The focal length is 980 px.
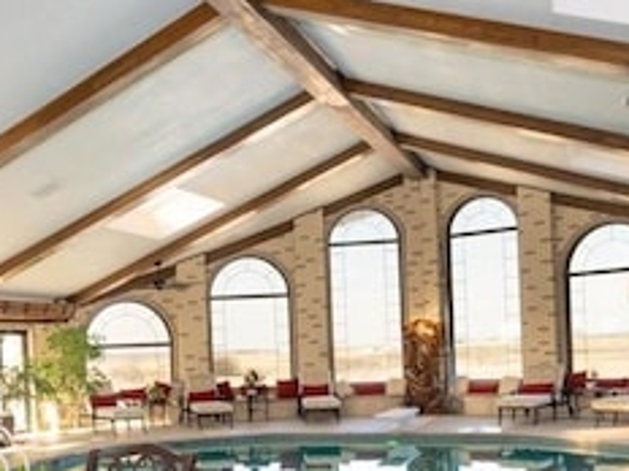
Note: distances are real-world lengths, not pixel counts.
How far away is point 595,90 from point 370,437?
615 centimetres

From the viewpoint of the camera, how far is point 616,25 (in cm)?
681

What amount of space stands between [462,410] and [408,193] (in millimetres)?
3637

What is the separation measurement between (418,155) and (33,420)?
24.4 ft

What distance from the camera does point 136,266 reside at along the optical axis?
54.8 ft

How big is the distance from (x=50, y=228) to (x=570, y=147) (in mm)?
6325

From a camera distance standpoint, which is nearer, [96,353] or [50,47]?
[50,47]

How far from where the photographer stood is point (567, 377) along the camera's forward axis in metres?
15.5

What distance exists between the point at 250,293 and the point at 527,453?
21.6 feet

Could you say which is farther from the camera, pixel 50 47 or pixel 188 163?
pixel 188 163

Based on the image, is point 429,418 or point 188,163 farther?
point 429,418

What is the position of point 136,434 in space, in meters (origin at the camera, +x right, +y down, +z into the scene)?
(-2.77, 3.11, 15.00)

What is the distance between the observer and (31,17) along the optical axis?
746 cm

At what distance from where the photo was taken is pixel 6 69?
8068 millimetres

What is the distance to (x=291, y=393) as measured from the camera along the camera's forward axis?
16521mm

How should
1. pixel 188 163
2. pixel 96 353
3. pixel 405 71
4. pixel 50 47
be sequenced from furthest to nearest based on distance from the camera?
pixel 96 353, pixel 188 163, pixel 405 71, pixel 50 47

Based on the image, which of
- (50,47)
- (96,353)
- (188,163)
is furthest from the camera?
(96,353)

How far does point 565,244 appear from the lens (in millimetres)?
16101

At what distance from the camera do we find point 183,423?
16.4 metres

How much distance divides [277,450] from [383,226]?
5190 millimetres

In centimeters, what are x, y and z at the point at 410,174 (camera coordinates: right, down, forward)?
(144, -91, 1637)

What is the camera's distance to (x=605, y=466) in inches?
433

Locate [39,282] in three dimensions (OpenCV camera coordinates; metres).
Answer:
(-4.39, 0.73, 15.30)
